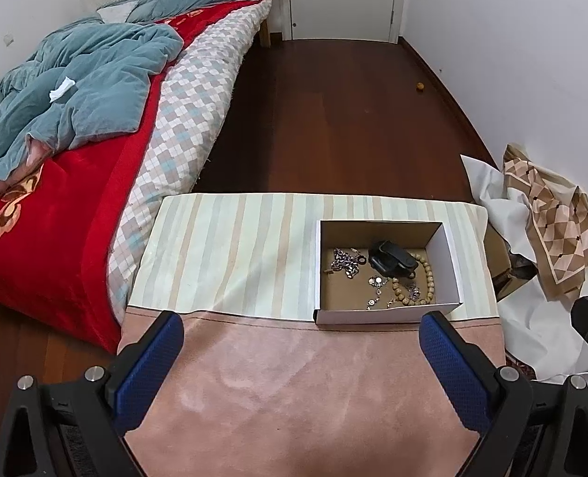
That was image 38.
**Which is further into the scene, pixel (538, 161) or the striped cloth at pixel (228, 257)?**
pixel (538, 161)

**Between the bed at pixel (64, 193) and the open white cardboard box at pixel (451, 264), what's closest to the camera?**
the open white cardboard box

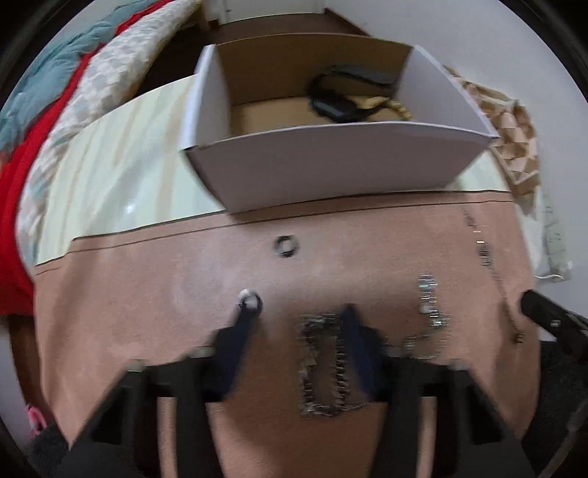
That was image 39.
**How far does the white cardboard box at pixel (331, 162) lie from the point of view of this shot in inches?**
about 4.2 inches

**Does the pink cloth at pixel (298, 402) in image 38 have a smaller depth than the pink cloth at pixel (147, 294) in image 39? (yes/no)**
no

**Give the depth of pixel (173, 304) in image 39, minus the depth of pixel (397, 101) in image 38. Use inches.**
-48.7 inches

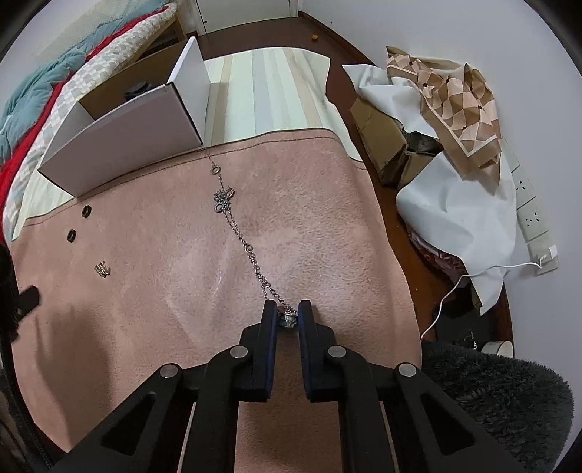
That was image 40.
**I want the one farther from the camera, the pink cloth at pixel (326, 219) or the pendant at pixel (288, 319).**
the pink cloth

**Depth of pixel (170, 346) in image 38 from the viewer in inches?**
about 3.8 inches

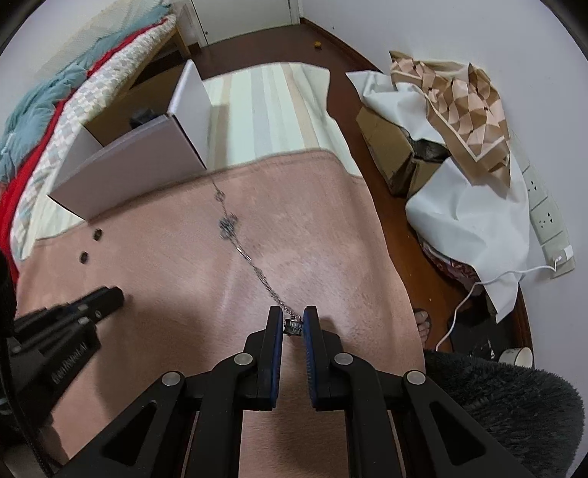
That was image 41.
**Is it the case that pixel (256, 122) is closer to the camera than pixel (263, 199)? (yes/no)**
no

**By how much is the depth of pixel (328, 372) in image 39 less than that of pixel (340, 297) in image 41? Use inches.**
1.0 inches

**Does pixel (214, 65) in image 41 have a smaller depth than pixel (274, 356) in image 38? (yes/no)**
no

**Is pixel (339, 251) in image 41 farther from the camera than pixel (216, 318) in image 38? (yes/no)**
no

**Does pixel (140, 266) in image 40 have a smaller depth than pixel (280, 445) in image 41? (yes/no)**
no

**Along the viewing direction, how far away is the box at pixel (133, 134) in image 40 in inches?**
about 5.6 inches

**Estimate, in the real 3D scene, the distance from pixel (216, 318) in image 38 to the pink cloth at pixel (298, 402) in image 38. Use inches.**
about 6.1 inches

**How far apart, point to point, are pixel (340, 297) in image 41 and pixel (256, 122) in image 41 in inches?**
about 7.5 inches

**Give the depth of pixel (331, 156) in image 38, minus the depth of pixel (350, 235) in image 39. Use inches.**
39.5 inches

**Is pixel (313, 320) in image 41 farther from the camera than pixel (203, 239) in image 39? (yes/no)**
no

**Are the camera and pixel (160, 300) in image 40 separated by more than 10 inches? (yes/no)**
no

